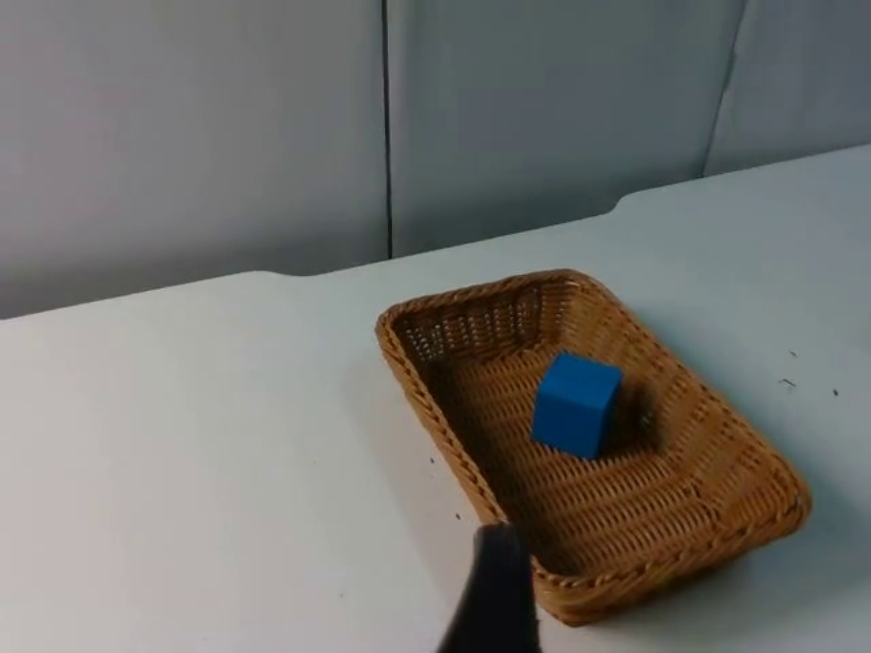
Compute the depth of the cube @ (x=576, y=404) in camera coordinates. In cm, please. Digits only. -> 58.2
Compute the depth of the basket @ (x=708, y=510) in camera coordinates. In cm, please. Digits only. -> 57.0
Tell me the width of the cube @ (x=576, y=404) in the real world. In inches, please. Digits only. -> 2.1
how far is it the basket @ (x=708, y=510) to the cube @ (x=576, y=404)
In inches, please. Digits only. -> 4.4
